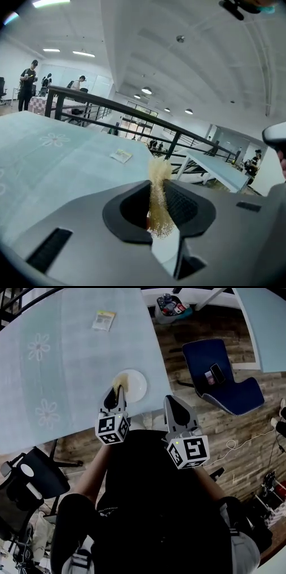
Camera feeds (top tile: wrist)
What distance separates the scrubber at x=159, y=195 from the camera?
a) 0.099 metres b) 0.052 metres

a)

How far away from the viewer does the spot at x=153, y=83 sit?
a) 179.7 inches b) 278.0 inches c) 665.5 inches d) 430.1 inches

a)

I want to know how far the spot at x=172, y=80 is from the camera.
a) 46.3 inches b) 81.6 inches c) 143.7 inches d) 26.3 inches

c)

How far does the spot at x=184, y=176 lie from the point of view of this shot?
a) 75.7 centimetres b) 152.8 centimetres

b)

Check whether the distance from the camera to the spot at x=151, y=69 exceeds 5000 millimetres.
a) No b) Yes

a)

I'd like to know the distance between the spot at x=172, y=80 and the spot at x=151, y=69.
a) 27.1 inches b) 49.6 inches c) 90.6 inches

b)

